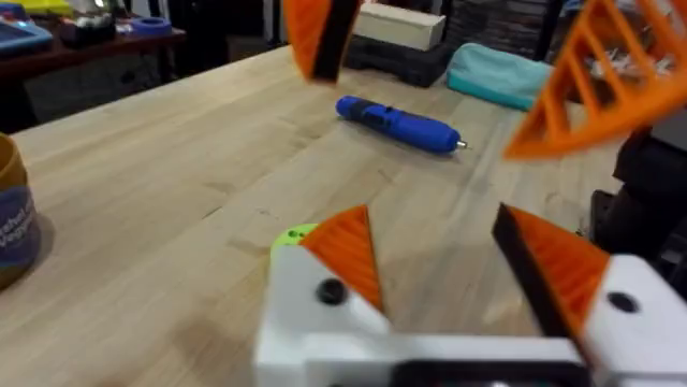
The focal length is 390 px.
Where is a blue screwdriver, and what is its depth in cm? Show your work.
Pixel: (398, 123)
Endpoints: (395, 140), (404, 112)
Size in the image = √((404 − 395)² + (140 − 112)²) = 29 px
Actual size ≈ 4.3 cm
Depth = focal length × actual size / size in the image = 390 × 4.3 / 29 = 57.8 cm
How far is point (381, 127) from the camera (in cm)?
59.7
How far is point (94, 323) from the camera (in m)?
0.31
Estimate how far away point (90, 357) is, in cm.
28.4
